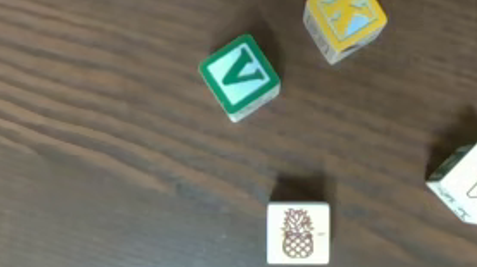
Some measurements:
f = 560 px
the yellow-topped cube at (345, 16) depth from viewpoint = 27.2 centimetres
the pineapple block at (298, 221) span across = 3.0 centimetres
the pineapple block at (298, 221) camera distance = 27.2 centimetres
